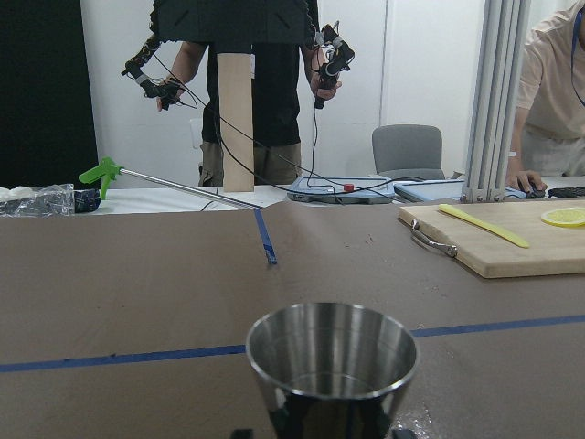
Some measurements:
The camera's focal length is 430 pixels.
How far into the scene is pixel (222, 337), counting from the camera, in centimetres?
33.5 centimetres, roughly.

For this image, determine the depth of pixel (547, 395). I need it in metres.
Roughly 0.269 metres from the viewpoint.

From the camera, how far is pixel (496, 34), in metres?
That's 0.659 metres.

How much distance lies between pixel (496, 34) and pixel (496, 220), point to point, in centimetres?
Approximately 30.2 centimetres.

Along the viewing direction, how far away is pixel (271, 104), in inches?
Roughly 63.7 inches from the viewpoint.

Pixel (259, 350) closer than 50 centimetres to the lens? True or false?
true

